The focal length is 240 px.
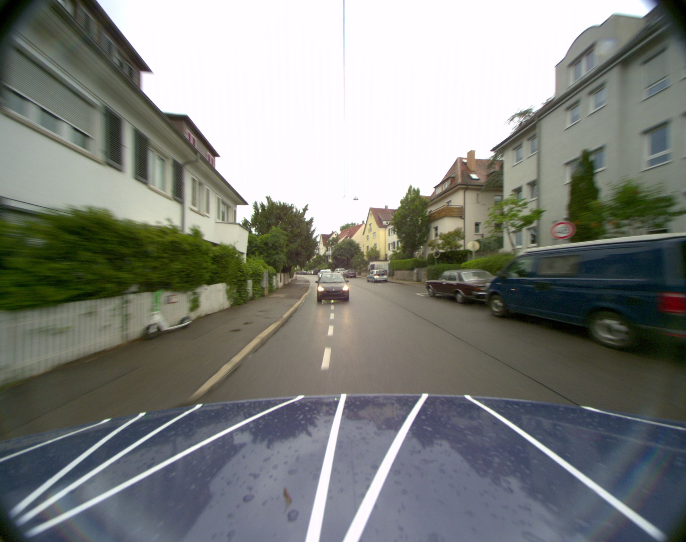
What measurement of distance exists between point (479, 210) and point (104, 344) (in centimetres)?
2928

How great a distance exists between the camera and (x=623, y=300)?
162 inches

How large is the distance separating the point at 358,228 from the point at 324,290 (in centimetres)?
6865

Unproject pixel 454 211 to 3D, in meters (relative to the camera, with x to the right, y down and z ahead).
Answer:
(11.33, -6.41, 24.89)

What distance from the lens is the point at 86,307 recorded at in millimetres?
4129

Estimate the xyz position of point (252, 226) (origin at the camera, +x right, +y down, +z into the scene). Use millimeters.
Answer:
(-9738, -4998, 25652)

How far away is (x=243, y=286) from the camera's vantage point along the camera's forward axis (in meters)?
10.6

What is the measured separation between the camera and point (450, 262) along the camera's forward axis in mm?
22046

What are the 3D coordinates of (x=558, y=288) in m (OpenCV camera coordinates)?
(4.70, 0.32, 5.28)

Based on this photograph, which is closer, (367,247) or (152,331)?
(152,331)

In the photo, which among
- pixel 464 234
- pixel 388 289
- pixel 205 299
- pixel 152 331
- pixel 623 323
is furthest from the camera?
pixel 464 234

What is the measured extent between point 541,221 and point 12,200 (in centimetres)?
1974

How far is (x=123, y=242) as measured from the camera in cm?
468

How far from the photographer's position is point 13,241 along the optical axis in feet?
11.9

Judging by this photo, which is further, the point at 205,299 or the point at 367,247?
the point at 367,247

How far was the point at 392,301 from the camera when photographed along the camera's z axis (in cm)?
1250

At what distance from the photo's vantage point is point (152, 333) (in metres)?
5.30

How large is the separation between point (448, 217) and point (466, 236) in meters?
4.58

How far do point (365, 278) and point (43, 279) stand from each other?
3416cm

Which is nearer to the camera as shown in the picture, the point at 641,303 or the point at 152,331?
the point at 641,303

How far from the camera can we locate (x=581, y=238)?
9.83 meters

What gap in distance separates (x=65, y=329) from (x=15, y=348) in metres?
0.61

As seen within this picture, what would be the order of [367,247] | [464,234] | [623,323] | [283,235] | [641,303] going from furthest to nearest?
[367,247]
[283,235]
[464,234]
[623,323]
[641,303]
